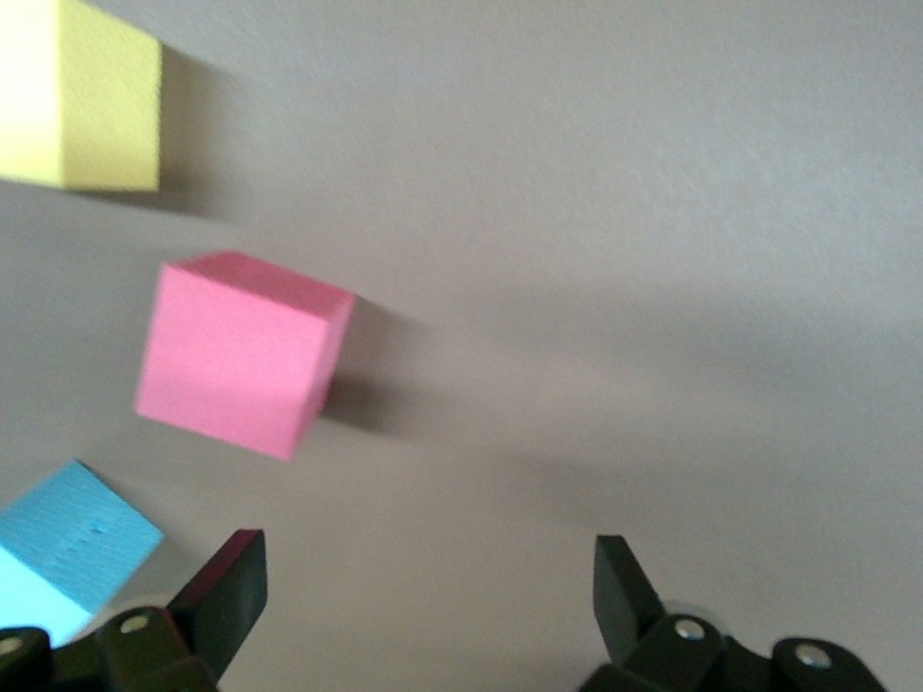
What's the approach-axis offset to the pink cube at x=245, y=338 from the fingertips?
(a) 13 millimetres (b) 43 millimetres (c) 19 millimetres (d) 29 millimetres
b

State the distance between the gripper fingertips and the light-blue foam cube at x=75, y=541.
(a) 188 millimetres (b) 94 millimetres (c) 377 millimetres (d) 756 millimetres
a

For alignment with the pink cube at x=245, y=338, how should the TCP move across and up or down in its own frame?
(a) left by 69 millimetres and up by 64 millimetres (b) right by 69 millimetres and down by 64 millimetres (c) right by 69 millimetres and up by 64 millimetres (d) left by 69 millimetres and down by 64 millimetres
a

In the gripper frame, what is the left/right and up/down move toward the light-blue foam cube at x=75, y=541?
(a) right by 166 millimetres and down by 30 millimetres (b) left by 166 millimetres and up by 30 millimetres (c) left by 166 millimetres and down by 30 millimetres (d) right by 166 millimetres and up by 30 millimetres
c

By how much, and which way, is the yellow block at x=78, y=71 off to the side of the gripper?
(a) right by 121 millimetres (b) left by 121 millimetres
b

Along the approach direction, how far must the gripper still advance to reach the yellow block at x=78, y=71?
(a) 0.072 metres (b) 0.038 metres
b

